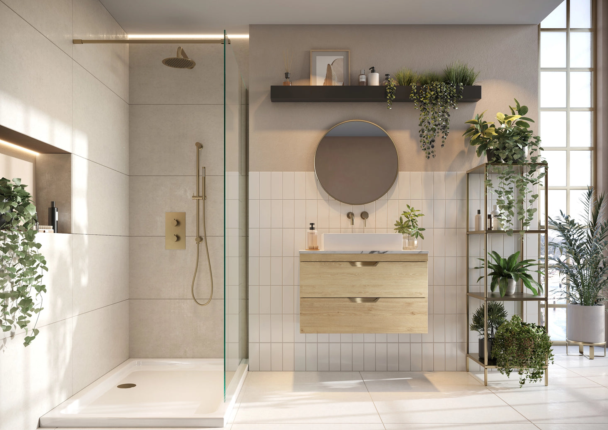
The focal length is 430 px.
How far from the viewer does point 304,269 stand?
113 inches

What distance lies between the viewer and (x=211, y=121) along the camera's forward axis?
3042mm

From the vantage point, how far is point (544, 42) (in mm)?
4044

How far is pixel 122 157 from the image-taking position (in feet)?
10.1

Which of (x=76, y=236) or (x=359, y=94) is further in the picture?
(x=359, y=94)

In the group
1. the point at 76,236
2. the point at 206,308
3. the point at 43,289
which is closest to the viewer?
the point at 43,289

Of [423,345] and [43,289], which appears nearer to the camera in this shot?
[43,289]

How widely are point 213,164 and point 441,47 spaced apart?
201 cm

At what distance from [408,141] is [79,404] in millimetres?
2861

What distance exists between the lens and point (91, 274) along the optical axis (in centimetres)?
277

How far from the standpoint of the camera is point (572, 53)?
13.2 feet

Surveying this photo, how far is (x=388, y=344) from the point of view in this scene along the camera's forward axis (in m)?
3.32

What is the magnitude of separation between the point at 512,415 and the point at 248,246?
2072 millimetres

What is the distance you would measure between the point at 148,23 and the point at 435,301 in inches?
122

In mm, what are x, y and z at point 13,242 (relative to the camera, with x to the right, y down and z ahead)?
(-1325, 127, 1940)

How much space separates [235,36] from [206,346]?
2473 mm

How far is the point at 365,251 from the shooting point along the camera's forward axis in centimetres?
286

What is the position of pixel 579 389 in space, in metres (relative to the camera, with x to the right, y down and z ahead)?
(1.83, 1.16, 2.85)

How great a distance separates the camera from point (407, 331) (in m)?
2.86

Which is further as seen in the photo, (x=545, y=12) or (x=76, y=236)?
(x=545, y=12)

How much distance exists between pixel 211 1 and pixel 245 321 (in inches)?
92.2

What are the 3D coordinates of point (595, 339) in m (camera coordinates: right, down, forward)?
(2.38, 1.02, 3.51)

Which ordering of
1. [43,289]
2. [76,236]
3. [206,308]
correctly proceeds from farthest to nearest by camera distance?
[206,308], [76,236], [43,289]
